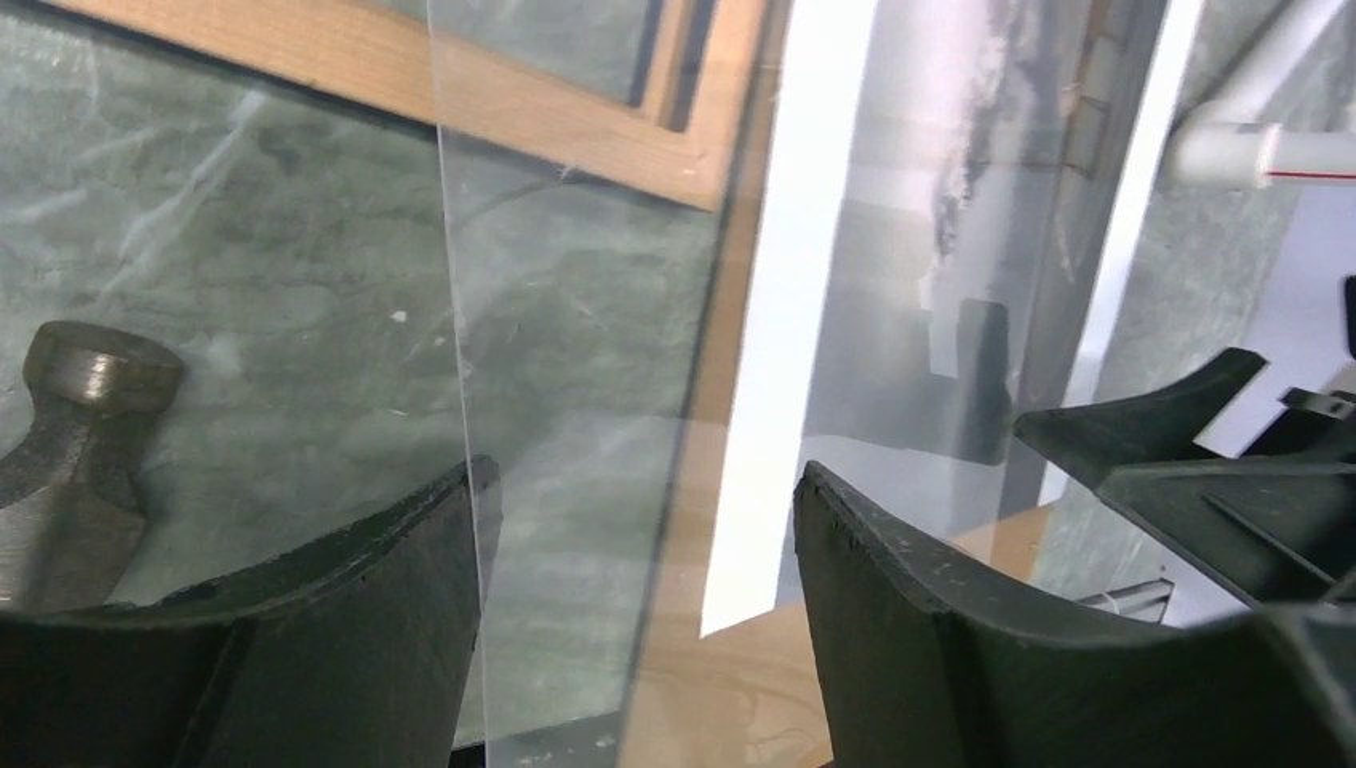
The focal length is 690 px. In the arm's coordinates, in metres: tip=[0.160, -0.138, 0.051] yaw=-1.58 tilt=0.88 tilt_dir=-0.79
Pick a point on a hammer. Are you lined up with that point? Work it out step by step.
Hammer: at (101, 375)
Going straight down, the gripper lands at: (543, 414)
Offset right in the image ≈ -0.086 m
Offset up in the image ≈ 0.031 m
Image right, in the arm's axes = (cos(yaw), sin(yaw)) = (cos(-1.58), sin(-1.58)) = (-0.009, -1.000)
Image up, in the arm's axes = (-sin(yaw), cos(yaw)) = (1.000, -0.009)
Move = offset right × image right + offset up × image up = -0.086 × (-0.009, -1.000) + 0.031 × (1.000, -0.009) = (0.032, 0.086) m
Goal = tip + move = (0.160, -0.138) + (0.032, 0.086) = (0.192, -0.052) m
Distance to move = √(0.032² + 0.086²) = 0.092 m
Lined up (within 0.02 m)? 0.092 ≥ 0.02, so no
